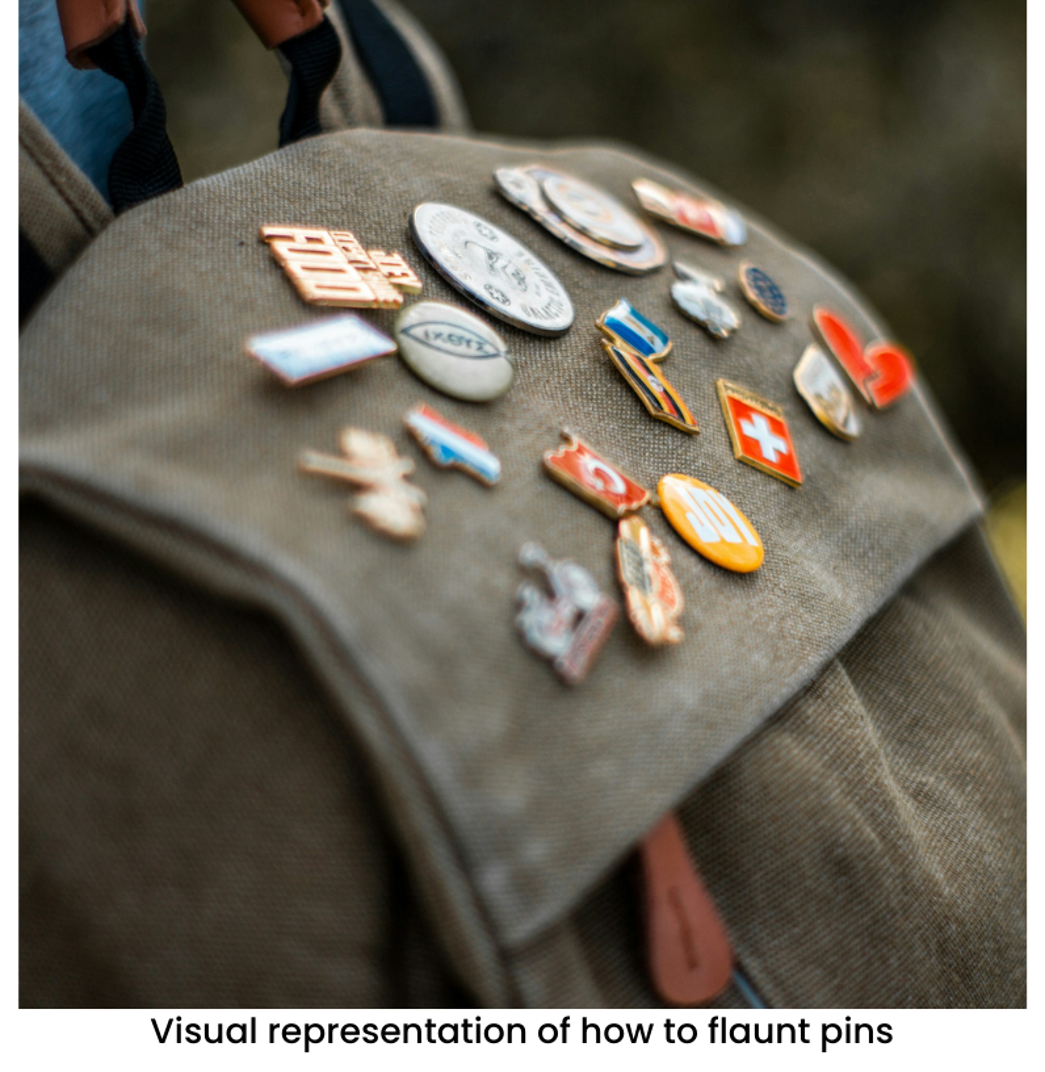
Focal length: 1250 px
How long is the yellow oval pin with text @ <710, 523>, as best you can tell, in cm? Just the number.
2.6
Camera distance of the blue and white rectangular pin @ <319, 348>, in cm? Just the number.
21.9
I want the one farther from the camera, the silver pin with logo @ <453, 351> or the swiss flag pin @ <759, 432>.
swiss flag pin
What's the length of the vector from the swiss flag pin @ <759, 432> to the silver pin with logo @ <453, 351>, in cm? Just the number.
8.0
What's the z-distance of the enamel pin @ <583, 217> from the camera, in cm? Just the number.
30.1
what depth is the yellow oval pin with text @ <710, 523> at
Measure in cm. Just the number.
25.1
